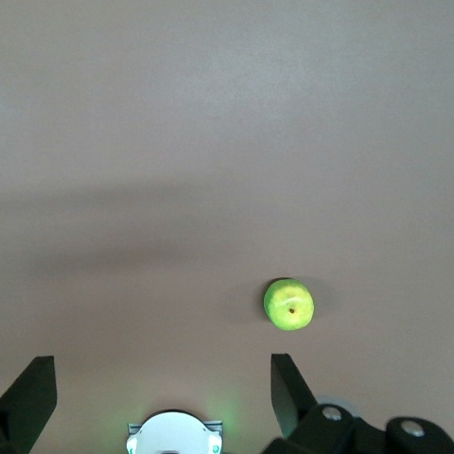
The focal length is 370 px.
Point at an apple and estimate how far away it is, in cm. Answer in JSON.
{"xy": [287, 300], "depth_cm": 57.7}
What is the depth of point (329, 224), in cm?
60.4
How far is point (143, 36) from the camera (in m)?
0.531
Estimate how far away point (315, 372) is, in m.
0.683
